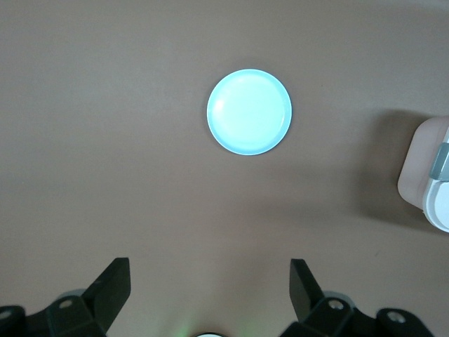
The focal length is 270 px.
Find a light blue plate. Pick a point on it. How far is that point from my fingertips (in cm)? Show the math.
Where the fingertips would meet: pixel (209, 274), depth ≈ 16.4 cm
Light blue plate: pixel (248, 104), depth ≈ 60.5 cm
Ahead = object depth - fingertip depth = 60.5 - 16.4 = 44.1 cm
Right of the fingertips ≈ 5.9 cm
Down from the fingertips ≈ -21.0 cm
Straight-line distance = √(ahead² + right² + down²) = √(44.1² + 5.9² + (-21.0)²) = 49.2 cm
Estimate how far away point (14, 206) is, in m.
0.671
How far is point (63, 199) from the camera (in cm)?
66.4
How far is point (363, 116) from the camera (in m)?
0.606
